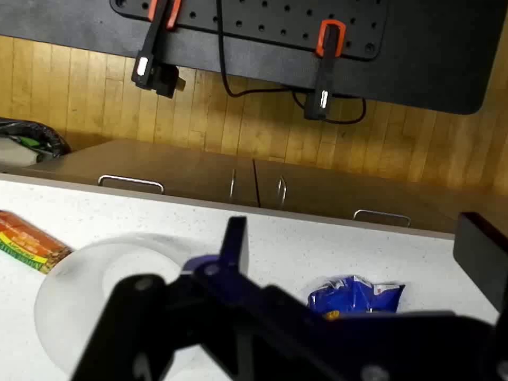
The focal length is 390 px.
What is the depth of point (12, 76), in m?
1.29
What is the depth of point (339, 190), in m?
1.05
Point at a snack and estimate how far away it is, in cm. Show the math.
Position in the image: (6, 230)
Endpoints: (15, 257), (33, 226)
Span in the image = √((33 − 15)² + (257 − 226)²) = 36 px
True span ≈ 4.5 cm
Distance from the camera = focal length × true span ÷ span in the image = 390 × 4.5 ÷ 36 = 48.8 cm
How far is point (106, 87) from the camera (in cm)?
132.7
